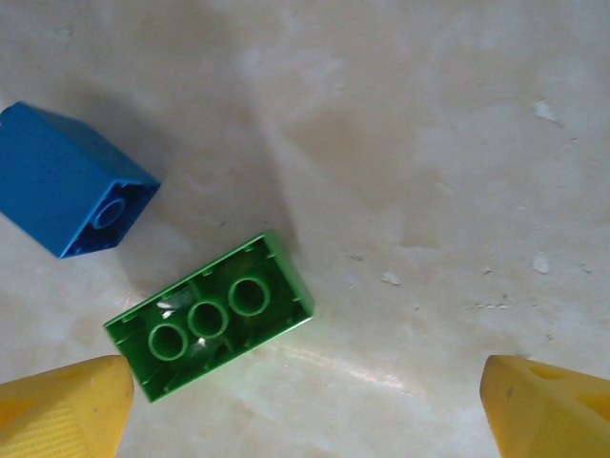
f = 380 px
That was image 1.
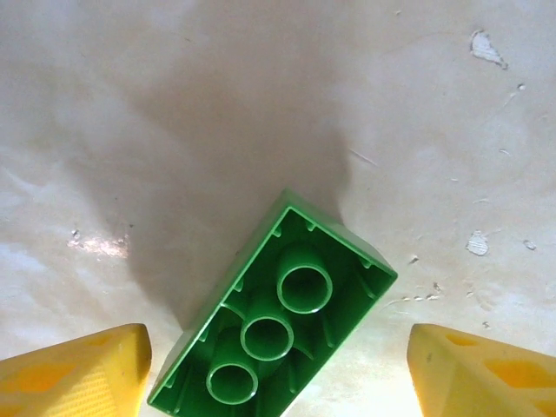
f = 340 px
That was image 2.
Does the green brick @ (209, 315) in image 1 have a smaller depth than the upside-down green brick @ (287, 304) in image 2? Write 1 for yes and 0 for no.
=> 0
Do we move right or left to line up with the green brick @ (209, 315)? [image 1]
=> left
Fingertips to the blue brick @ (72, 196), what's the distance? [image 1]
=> roughly 8.8 cm
